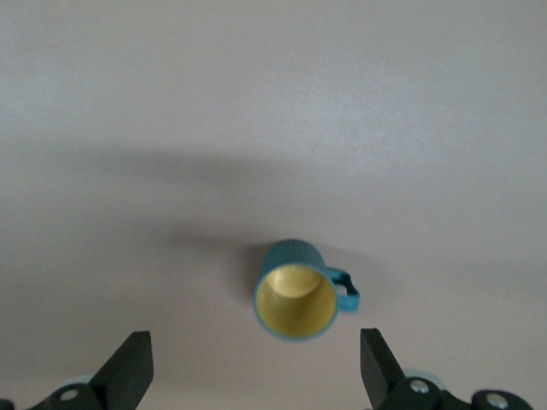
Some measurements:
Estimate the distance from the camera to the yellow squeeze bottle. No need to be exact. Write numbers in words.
can't see any yellow squeeze bottle
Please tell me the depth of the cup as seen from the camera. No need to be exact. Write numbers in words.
four hundred twenty-eight millimetres
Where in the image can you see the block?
block not visible
